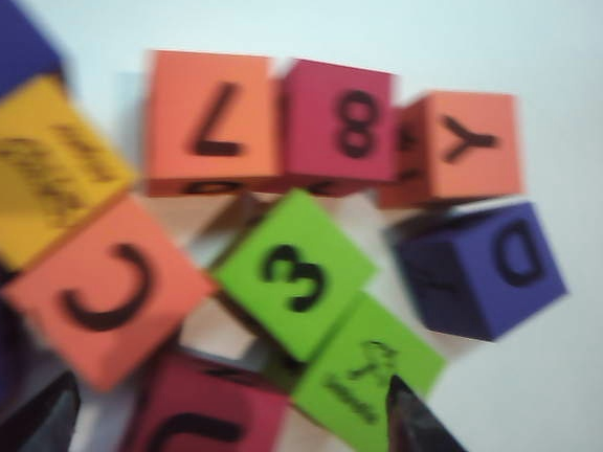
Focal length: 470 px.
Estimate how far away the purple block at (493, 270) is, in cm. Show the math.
Physical size ≈ 6.8 cm
Edge pixels: (417, 301), (549, 248)
Size in pixels = √((549 - 417)² + (301 - 248)²) = 142 px
Distance from the camera = focal length × physical size / size in pixels = 470 × 6.8 / 142 = 22.5 cm
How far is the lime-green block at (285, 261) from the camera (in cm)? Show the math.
Physical size ≈ 5.0 cm
Edge pixels: (253, 230), (342, 315)
Size in pixels = √((342 - 253)² + (315 - 230)²) = 123 px
Distance from the camera = focal length × physical size / size in pixels = 470 × 5.0 / 123 = 19.1 cm
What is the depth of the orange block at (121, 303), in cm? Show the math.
Physical size ≈ 4.7 cm
Edge pixels: (65, 244), (158, 343)
Size in pixels = √((158 - 65)² + (343 - 244)²) = 136 px
Distance from the camera = focal length × physical size / size in pixels = 470 × 4.7 / 136 = 16.2 cm
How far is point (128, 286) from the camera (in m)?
0.168
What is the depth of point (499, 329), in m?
0.214
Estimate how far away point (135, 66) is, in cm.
22.9
